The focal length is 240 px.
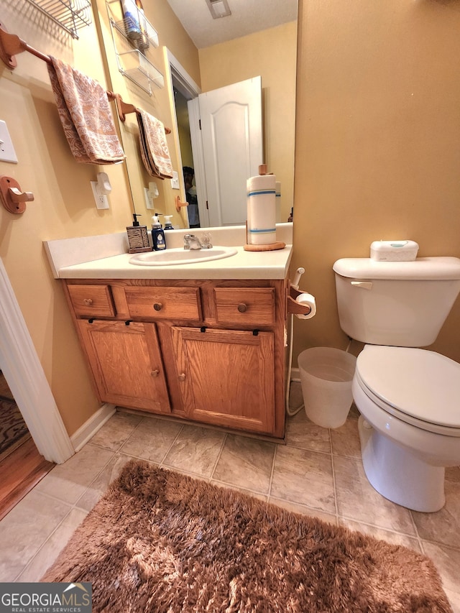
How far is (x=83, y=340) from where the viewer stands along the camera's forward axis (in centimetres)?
115

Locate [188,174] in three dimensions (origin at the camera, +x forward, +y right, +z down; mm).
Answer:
(1405, -239, -759)

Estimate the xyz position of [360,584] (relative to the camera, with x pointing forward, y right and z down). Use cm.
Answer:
(68, 37, 78)

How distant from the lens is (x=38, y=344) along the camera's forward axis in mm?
993

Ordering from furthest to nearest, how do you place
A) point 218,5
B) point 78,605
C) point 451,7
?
point 218,5 → point 451,7 → point 78,605

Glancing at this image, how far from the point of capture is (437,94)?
92 cm

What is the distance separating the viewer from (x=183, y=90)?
1.30 metres

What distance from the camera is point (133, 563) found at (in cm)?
76

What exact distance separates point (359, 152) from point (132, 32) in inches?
50.3

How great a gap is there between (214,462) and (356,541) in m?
0.56

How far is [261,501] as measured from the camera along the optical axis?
902mm

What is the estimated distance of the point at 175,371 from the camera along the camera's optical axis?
1077mm

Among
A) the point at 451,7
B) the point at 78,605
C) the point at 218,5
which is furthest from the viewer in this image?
the point at 218,5

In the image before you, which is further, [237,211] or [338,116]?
[237,211]

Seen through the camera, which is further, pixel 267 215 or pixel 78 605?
pixel 267 215

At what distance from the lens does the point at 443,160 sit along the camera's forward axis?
978 millimetres

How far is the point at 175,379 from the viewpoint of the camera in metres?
1.10

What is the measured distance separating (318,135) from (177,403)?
1.37m

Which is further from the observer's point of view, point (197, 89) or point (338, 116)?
point (197, 89)

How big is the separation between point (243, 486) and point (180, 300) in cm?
77

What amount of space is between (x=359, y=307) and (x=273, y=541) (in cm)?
92

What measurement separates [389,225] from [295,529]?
1.26 meters

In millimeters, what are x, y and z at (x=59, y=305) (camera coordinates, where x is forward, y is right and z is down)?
(1073, -753, -3)
